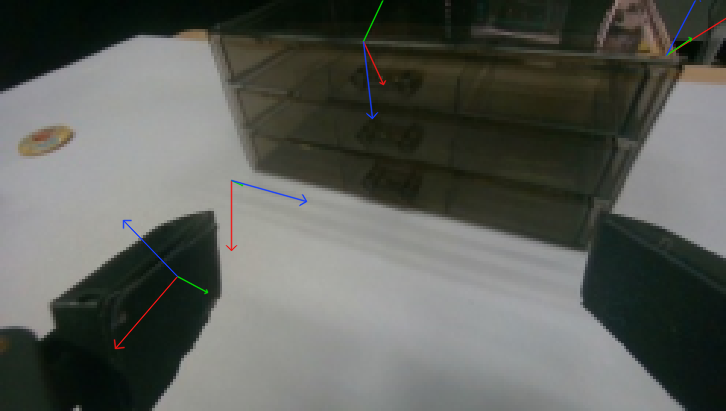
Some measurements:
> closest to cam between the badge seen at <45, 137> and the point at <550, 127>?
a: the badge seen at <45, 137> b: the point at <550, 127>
b
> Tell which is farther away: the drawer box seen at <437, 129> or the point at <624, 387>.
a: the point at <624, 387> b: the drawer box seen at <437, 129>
b
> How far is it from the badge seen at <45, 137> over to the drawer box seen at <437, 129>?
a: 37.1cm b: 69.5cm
a
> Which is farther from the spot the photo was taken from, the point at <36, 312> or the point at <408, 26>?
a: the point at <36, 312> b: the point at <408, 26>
b
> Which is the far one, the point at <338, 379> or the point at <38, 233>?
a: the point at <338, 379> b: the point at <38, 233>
b
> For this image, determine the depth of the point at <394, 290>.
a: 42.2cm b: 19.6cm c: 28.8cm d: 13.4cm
b
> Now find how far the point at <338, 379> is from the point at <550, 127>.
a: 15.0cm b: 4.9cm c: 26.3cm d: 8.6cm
a
